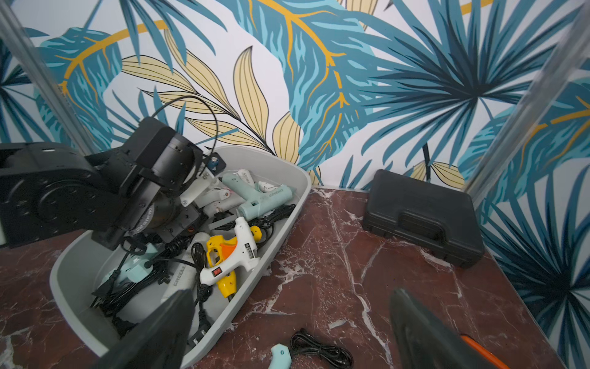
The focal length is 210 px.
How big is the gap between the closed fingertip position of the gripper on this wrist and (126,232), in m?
0.248

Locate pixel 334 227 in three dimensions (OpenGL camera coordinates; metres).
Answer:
(0.113, -0.108, -0.526)

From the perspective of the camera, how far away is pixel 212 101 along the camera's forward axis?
562mm

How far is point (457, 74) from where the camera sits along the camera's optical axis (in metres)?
0.457

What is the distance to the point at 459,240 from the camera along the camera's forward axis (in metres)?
0.426

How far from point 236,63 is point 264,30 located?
0.096 metres

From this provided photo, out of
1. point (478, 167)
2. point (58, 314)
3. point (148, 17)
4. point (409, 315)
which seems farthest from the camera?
point (478, 167)

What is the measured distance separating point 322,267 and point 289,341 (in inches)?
5.68

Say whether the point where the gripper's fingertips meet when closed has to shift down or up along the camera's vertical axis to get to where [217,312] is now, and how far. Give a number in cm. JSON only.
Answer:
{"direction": "down", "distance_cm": 16.9}

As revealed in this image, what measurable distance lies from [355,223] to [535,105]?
0.450 meters

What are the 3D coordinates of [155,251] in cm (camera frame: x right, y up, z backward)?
(-27.4, -13.3, -42.2)

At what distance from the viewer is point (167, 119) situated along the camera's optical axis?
0.606 m

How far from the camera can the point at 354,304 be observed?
39.2 centimetres

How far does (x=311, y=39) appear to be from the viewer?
455 millimetres

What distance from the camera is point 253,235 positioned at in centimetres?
44.0

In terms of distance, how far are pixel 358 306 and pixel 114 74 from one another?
783 mm

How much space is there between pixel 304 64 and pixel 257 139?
228 mm

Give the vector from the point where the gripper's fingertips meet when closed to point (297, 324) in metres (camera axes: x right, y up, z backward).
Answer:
(0.013, -0.185, -0.272)

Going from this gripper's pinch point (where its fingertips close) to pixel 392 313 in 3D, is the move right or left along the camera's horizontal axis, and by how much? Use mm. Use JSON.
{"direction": "right", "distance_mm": 47}

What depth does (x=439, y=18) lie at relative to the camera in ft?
1.337

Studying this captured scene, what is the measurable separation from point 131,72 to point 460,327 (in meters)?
0.896

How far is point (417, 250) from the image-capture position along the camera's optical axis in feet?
1.581

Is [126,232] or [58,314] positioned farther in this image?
[58,314]

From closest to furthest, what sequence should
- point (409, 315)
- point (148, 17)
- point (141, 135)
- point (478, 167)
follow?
point (409, 315), point (141, 135), point (148, 17), point (478, 167)

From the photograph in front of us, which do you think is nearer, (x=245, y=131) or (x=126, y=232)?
(x=126, y=232)

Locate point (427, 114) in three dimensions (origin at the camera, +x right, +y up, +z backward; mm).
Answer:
(341, 156, -512)
